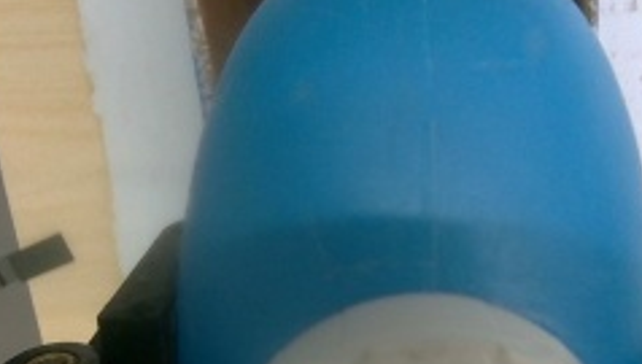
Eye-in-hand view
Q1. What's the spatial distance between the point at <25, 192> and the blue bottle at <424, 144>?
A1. As the crow flies, the point at <25, 192> to the blue bottle at <424, 144> is 37.4 cm.

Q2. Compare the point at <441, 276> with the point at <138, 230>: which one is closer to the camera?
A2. Of the point at <138, 230> and the point at <441, 276>, the one nearer the lens is the point at <441, 276>.

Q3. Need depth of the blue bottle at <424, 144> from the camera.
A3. The depth of the blue bottle at <424, 144> is 7.0 cm.

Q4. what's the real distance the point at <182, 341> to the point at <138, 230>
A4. The point at <138, 230> lies at a distance from the point at <182, 341> of about 30.7 cm.

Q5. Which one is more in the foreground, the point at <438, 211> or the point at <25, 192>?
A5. Comparing the point at <438, 211> and the point at <25, 192>, the smaller distance from the camera belongs to the point at <438, 211>.

